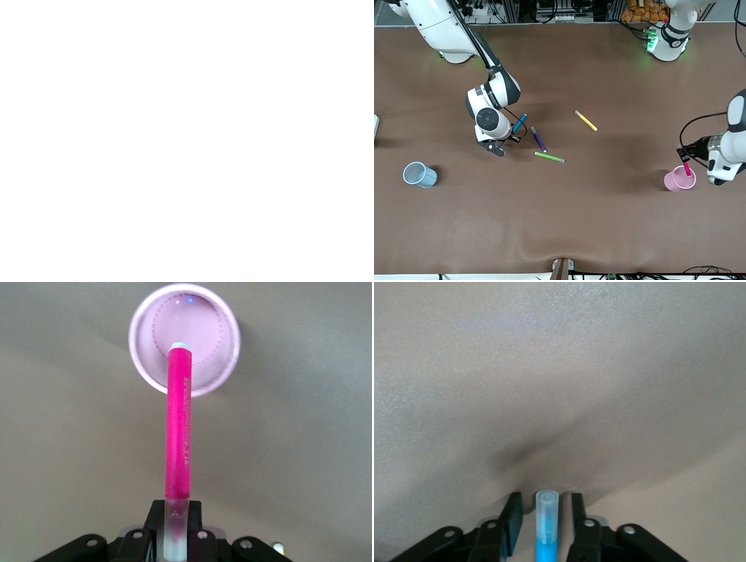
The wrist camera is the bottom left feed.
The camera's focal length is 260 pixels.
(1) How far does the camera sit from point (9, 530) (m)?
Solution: 0.454 m or so.
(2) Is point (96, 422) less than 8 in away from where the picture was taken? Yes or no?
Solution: No.
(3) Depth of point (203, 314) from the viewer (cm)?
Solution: Point (203, 314) sits about 28.7 cm away.
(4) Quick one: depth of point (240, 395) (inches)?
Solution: The depth is 13.1 in.
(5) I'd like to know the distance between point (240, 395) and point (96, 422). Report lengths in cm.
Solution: Just about 19.7 cm.
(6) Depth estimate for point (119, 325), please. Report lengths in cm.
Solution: The camera is 29.8 cm from point (119, 325).
